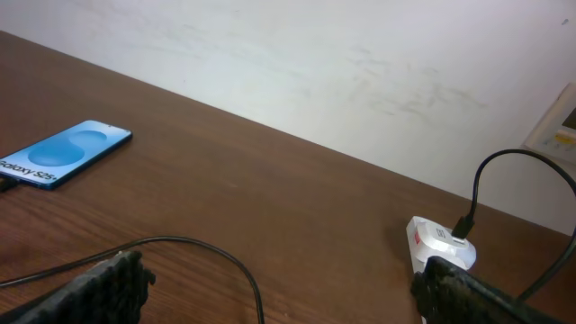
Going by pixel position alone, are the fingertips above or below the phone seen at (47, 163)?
below
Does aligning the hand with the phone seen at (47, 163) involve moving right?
no
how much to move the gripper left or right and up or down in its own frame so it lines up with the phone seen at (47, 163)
28.3 centimeters left, 7.3 centimeters down
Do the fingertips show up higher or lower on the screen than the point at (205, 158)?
lower
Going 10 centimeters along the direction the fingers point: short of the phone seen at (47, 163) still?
yes
